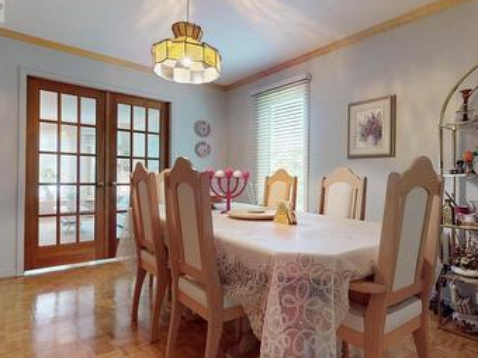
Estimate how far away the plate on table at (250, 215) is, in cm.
198.0
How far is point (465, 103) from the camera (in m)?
2.30
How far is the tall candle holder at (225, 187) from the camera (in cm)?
222.7
